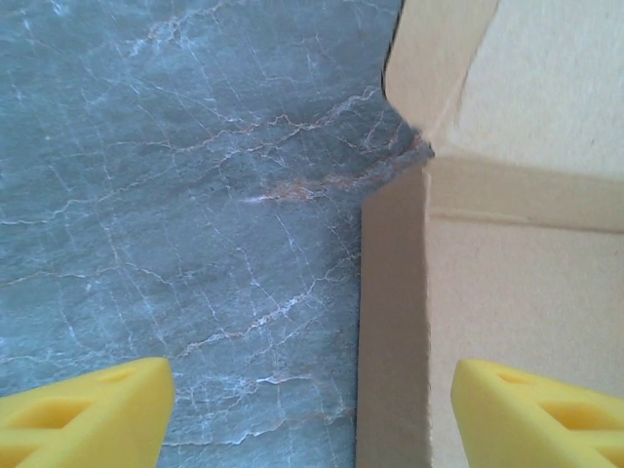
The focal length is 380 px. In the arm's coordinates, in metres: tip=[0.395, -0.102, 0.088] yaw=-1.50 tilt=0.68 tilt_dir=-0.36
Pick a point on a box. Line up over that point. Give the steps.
Box: at (492, 244)
Where the gripper would land: (258, 342)
Offset right in the image ~ 0.126 m
Offset up in the image ~ 0.045 m
Image right, in the arm's axes = (cos(yaw), sin(yaw)) = (cos(-1.50), sin(-1.50)) = (0.071, -0.997)
Image up, in the arm's axes = (-sin(yaw), cos(yaw)) = (0.997, 0.071)
Move = offset right * image right + offset up * image up = 0.126 * (0.071, -0.997) + 0.045 * (0.997, 0.071) = (0.054, -0.122) m
Target = tip + move = (0.395, -0.102) + (0.054, -0.122) = (0.449, -0.224) m
Distance to move = sqrt(0.054**2 + (-0.122)**2) = 0.133 m
Lined up before moving (within 0.02 m)? 0.133 >= 0.02, so no
